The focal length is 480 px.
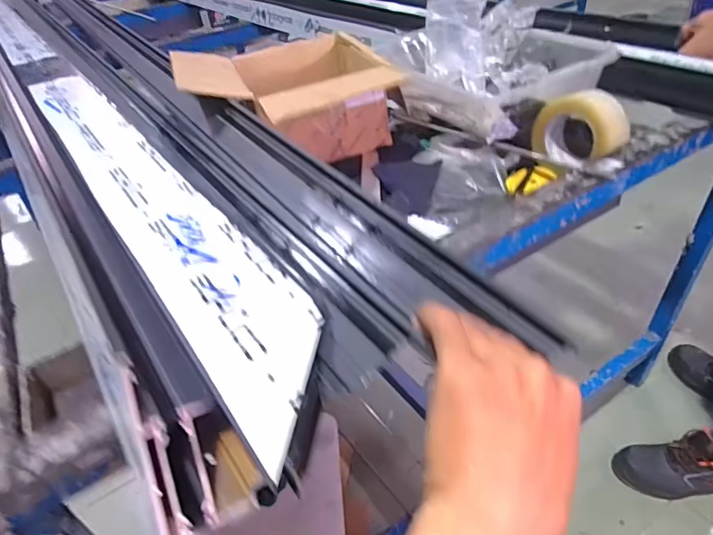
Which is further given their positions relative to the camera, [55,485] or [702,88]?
[702,88]

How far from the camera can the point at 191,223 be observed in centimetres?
45.7

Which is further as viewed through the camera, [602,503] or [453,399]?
[602,503]

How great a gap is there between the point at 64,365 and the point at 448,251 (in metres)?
0.401

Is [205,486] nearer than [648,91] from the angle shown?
Yes

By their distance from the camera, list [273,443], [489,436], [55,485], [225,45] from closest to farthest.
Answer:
[489,436], [273,443], [55,485], [225,45]

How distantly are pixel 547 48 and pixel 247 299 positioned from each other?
0.762 metres

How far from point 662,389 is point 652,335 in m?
0.226

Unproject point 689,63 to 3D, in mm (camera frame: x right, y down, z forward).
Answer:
(488, -299, 698)

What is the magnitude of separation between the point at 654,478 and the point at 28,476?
1.219 metres

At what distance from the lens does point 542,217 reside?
0.562 metres

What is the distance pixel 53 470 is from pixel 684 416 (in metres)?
1.473

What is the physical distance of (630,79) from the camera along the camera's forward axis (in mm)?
758

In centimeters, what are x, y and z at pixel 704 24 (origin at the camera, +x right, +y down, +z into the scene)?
(54.1, -37.8, 74.1)

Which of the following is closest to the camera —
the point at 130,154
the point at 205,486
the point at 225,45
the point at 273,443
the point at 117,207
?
the point at 273,443

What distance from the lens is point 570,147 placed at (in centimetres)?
75.1

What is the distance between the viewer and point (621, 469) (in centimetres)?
111.7

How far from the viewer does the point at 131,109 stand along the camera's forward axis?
73.2cm

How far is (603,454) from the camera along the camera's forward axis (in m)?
1.173

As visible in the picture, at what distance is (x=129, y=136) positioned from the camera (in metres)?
0.642

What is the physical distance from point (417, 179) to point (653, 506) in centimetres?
94.9

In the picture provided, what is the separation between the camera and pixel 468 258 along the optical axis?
1.688 feet

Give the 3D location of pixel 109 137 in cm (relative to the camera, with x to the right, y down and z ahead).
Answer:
(-33.7, -17.8, 64.8)
